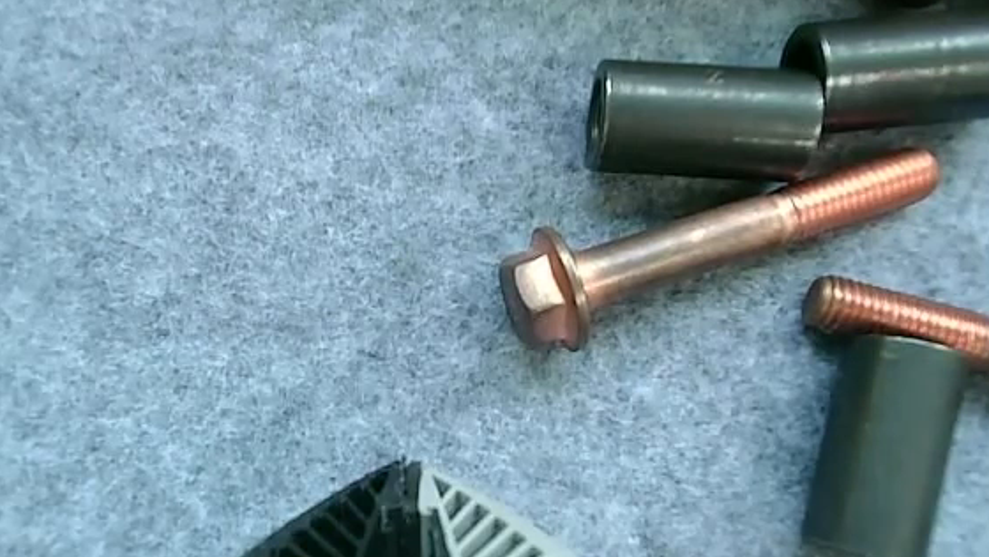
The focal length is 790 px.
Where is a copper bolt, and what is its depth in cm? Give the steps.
Location: (716, 250)
Edge pixels: (506, 300), (875, 220)
Size in pixels = √((875 - 506)² + (300 - 220)²) = 378 px
Real size ≈ 6.5 cm
Depth = focal length × real size / size in pixels = 790 × 6.5 / 378 = 13.6 cm
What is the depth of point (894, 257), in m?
0.13
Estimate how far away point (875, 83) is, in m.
0.12
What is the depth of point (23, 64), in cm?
13.6
